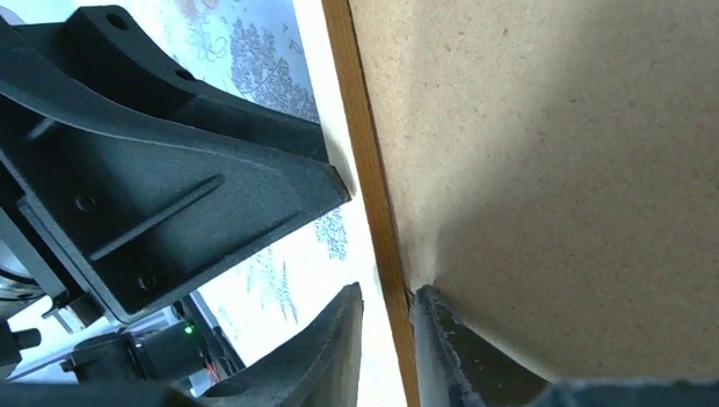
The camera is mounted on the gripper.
What is the distance between the camera and point (9, 237) in m? Just the number. Answer: 0.161
How far is point (212, 4) to point (43, 203) in m? Just the number. Answer: 0.132
How far back from the lens is point (271, 217) in m? Just the number. Answer: 0.149
